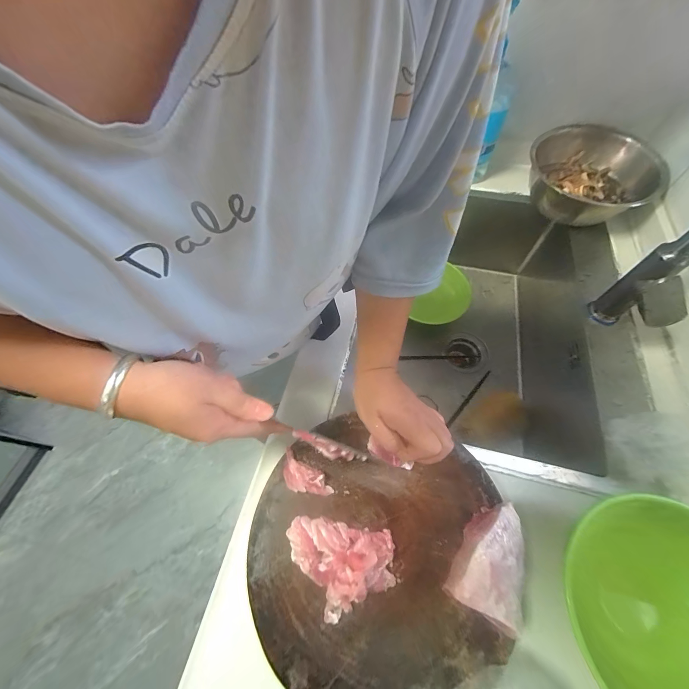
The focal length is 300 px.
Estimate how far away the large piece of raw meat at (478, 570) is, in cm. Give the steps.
Edges: (509, 503), (504, 633)
Actual size ≈ 13.1 cm
Size in pixels = √((509 - 504)² + (633 - 503)²) = 130 px
Distance = focal length × actual size / size in pixels = 300 × 13.1 / 130 = 30.2 cm
